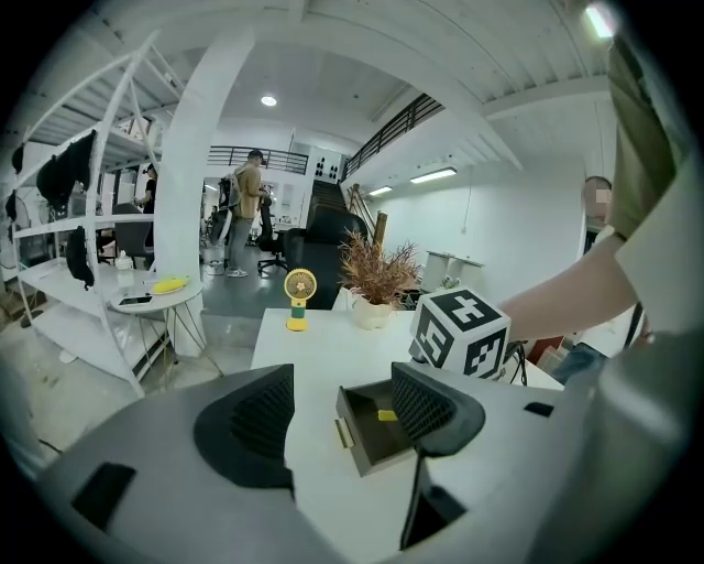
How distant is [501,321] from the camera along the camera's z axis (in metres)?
0.11

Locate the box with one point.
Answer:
[369, 438]

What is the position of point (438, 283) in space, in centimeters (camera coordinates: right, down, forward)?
(164.4, 2.5, 287.1)

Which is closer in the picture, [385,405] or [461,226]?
[385,405]

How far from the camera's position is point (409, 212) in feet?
13.19

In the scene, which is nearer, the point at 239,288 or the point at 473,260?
the point at 239,288

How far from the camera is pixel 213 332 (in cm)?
112.6

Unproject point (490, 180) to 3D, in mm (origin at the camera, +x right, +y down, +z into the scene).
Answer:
(2390, -1744, 2062)

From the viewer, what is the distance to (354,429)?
155 mm

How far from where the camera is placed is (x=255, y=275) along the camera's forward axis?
85.38 inches

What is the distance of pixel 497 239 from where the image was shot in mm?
2075

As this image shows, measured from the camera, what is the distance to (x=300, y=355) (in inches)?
12.78

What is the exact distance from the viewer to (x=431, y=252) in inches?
111.69

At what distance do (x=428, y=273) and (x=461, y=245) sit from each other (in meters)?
0.83

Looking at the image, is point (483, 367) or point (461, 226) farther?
point (461, 226)

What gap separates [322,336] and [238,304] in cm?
135.2

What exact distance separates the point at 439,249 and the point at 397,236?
1.52 m

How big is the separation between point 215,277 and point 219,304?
0.83m
